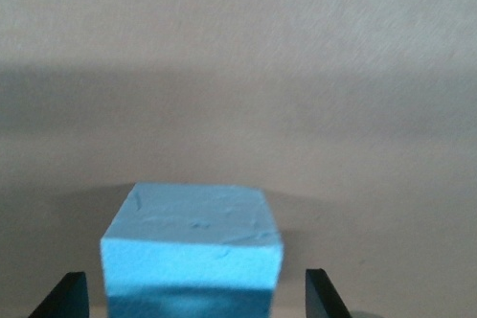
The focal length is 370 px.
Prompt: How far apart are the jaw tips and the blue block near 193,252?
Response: 46 millimetres from the fingertips.

